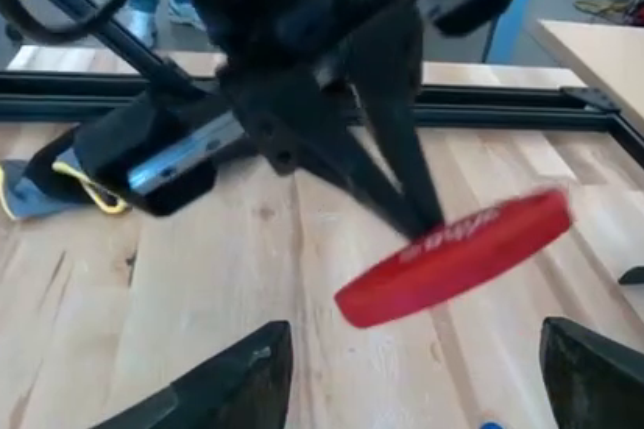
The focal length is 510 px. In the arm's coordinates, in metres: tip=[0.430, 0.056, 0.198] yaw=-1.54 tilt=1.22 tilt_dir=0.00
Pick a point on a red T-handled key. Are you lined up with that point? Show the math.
Red T-handled key: at (471, 248)
Going straight down, the gripper lands: below the image
Error right in the image ≈ 0.019 m
Error up in the image ≈ 0.040 m
Image right, in the arm's axes = (cos(yaw), sin(yaw)) = (cos(-1.54), sin(-1.54)) = (0.031, -1.000)
Image up, in the arm's axes = (-sin(yaw), cos(yaw)) = (1.000, 0.031)
Move = error right × image right + error up × image up = 0.019 × (0.031, -1.000) + 0.040 × (1.000, 0.031) = (0.041, -0.018) m
Target = tip + move = (0.430, 0.056) + (0.041, -0.018) = (0.471, 0.038) m
Distance to move = √(0.041² + (-0.018)²) = 0.045 m
Lined up (within 0.02 m)? 0.045 ≥ 0.02, so no
